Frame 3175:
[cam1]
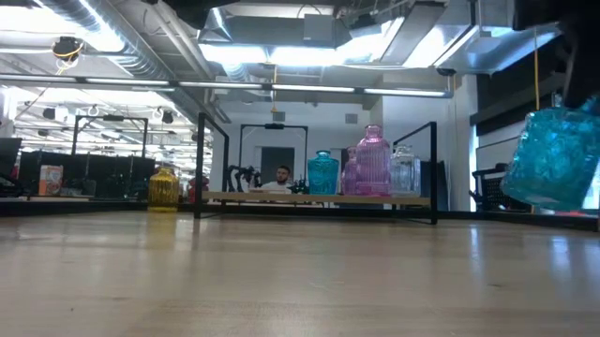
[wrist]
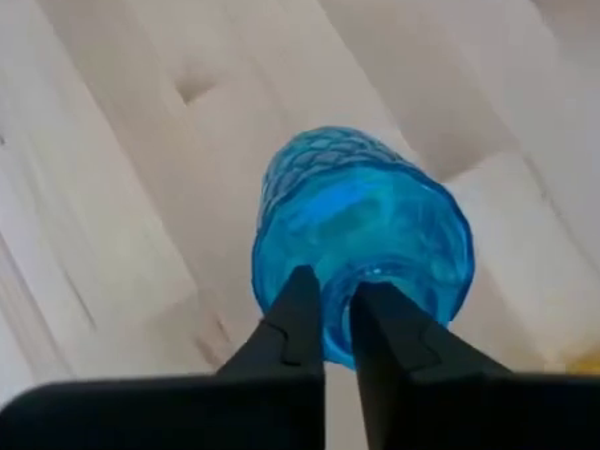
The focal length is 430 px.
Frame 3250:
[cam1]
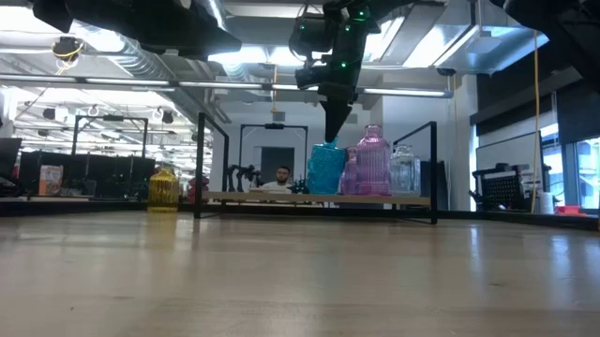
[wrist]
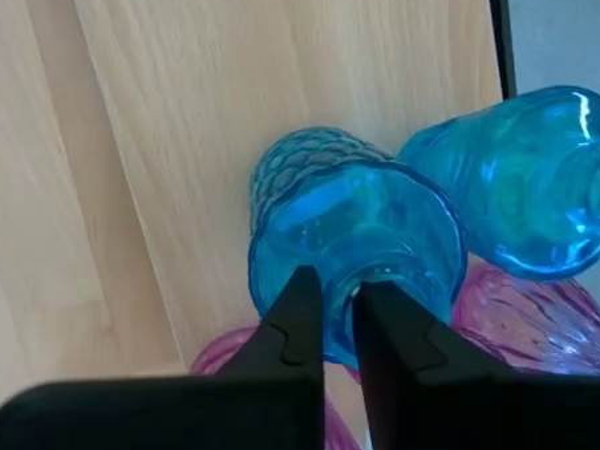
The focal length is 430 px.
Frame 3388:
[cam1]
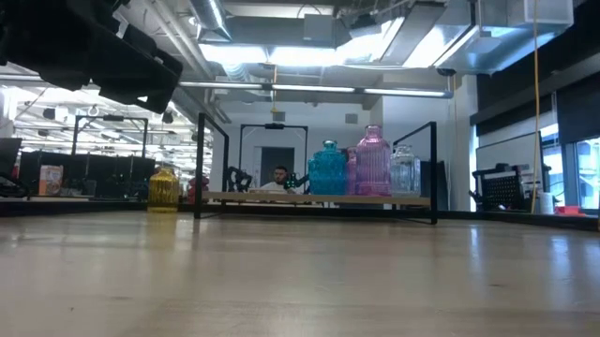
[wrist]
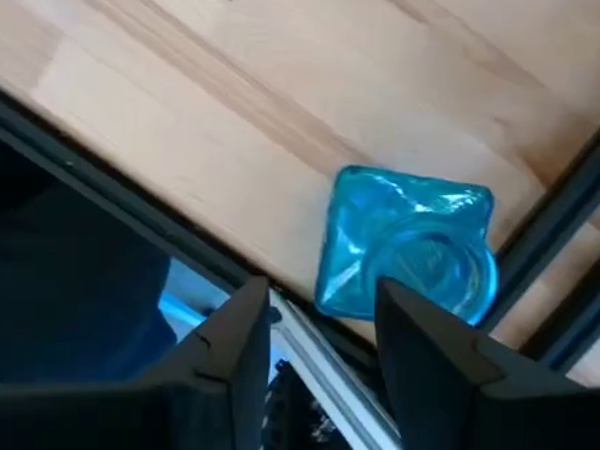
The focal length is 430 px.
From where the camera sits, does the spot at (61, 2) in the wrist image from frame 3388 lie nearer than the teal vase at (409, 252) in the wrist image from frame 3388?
No.
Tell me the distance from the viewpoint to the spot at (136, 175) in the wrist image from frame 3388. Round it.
About 11 in.
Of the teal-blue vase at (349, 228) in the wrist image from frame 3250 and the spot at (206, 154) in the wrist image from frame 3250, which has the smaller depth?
That's the teal-blue vase at (349, 228) in the wrist image from frame 3250.
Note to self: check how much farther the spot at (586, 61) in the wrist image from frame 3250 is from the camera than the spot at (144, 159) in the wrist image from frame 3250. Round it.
43 in.
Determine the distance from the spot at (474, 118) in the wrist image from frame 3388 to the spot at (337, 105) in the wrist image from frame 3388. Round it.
About 3 in.
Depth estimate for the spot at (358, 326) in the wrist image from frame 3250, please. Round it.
Depth: 4 in.
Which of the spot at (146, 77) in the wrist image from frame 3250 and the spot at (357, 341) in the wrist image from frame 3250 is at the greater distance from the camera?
the spot at (146, 77) in the wrist image from frame 3250
